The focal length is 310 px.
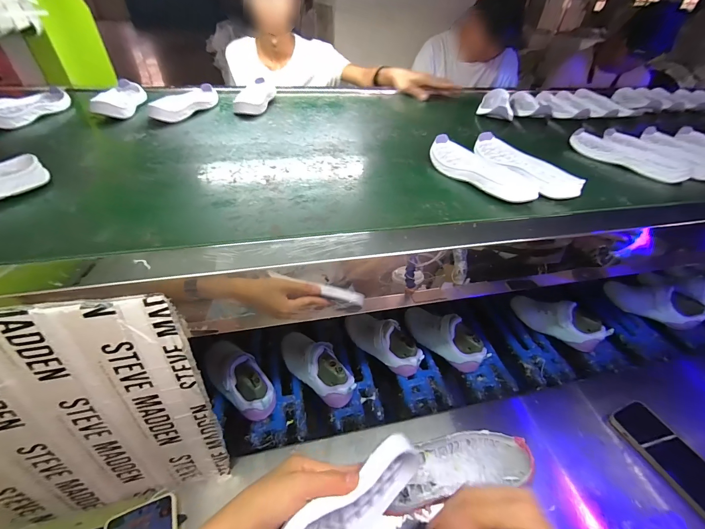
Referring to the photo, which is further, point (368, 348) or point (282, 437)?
point (368, 348)

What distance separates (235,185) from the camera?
0.420 m

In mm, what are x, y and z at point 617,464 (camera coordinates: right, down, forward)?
(421, 317, 487)

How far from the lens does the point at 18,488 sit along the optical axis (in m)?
0.361

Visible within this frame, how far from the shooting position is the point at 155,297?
0.275 meters

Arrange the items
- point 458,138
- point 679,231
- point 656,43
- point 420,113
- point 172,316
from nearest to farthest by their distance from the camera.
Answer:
point 172,316 → point 458,138 → point 420,113 → point 679,231 → point 656,43

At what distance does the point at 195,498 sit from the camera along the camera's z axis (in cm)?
44.4

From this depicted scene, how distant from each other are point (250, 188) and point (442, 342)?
472 millimetres

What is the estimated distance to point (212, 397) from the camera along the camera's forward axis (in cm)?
56.9

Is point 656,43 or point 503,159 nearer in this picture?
point 503,159

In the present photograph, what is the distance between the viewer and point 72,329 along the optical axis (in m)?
0.269

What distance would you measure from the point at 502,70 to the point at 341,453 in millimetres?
1642

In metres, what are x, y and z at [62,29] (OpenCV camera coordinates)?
(-0.697, -0.564, 0.736)

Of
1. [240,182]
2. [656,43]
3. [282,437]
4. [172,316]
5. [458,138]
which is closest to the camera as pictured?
[172,316]

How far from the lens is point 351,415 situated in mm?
558

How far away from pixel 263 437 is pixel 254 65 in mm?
1326

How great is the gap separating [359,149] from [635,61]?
173.6cm

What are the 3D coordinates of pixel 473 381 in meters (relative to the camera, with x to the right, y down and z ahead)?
(0.248, 0.238, 0.627)

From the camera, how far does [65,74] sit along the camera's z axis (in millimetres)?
751

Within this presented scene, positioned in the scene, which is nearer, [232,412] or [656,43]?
[232,412]

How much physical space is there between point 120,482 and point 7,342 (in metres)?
0.257

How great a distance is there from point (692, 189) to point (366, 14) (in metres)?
1.433

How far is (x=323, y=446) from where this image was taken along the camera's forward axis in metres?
0.482
